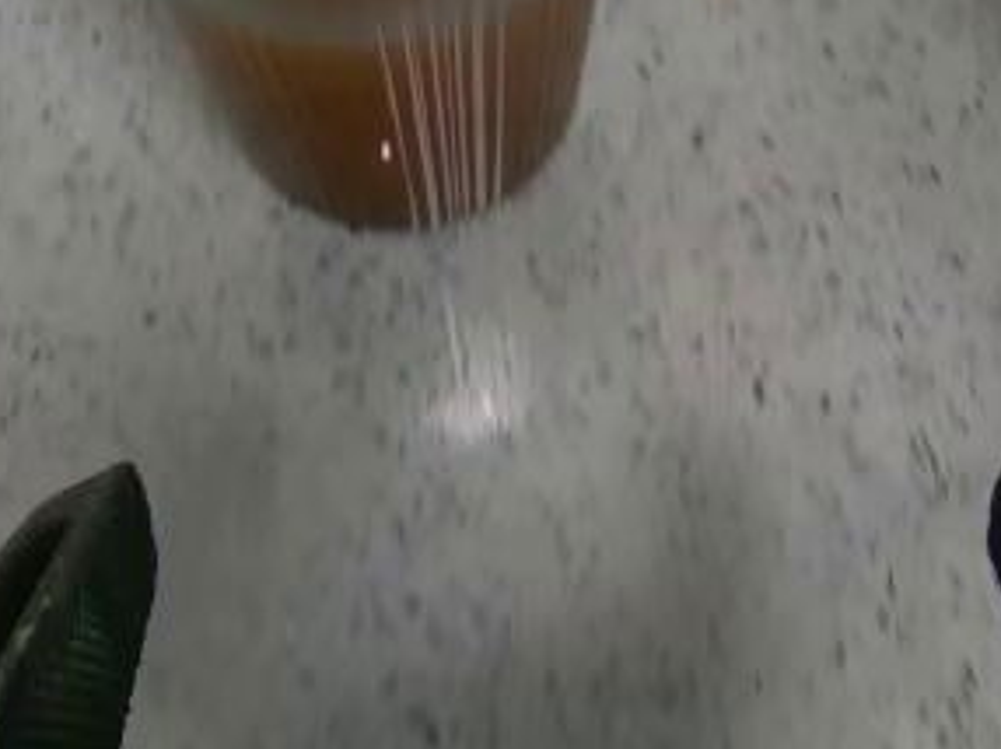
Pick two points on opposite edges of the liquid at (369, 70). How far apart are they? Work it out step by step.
True size ≈ 6.3 cm
Edge pixels: (204, 70), (579, 70)
Apparent size = 579 - 204 = 375 px
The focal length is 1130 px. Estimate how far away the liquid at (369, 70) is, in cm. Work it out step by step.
Distance from the camera = focal length · true size / apparent size = 1130 · 6.3 / 375 = 19.0 cm
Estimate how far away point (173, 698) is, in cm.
19.9
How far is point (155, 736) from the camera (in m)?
0.197
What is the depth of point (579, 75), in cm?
20.3
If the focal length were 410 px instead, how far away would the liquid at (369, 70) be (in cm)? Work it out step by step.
Distance from the camera = focal length · true size / apparent size = 410 · 6.3 / 375 = 6.9 cm
